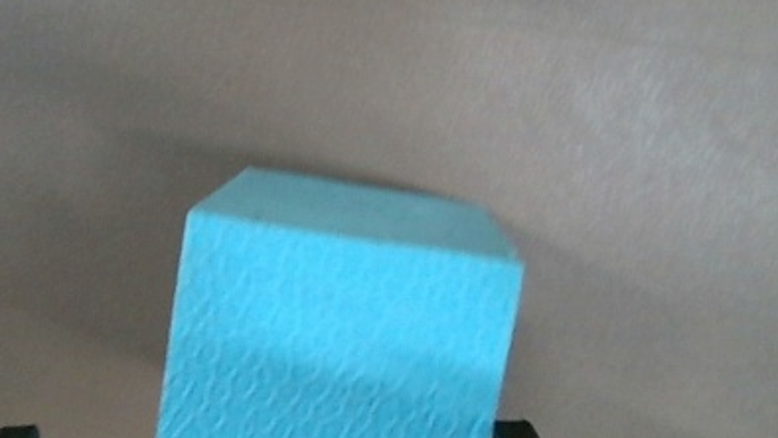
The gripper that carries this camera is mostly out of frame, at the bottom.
left or right of the gripper, the blue block at (344,320)? Answer in a sentence.
Answer: Measured against the claw, the blue block at (344,320) lies right.
Robot, how far up or down in your own frame do you need to shift to line up with the blue block at (344,320)? Answer in a sentence.
Answer: The up/down offset of the blue block at (344,320) from the tool axis, in the gripper's own frame, is 3.5 cm up.
Tell me how far into the scene the blue block at (344,320) sits, measured from the camera. Answer in a sentence.
Answer: As far as I can tell, the blue block at (344,320) is 13.1 cm from the camera.
